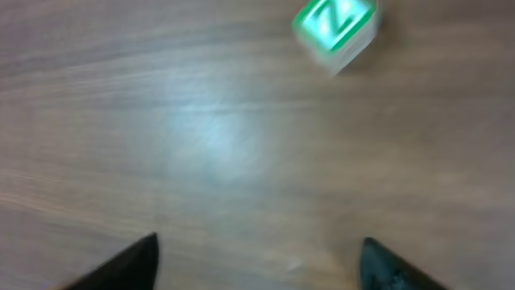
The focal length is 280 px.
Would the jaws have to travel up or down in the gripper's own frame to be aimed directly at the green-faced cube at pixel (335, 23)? It's up.
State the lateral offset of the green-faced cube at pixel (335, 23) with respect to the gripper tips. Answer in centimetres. Maybe 3.8 centimetres right.
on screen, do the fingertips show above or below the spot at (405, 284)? The fingertips appear above the spot at (405, 284) in the photo.
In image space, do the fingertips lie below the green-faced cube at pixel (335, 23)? Yes.
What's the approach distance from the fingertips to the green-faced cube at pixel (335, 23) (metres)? About 0.080 metres along the axis.
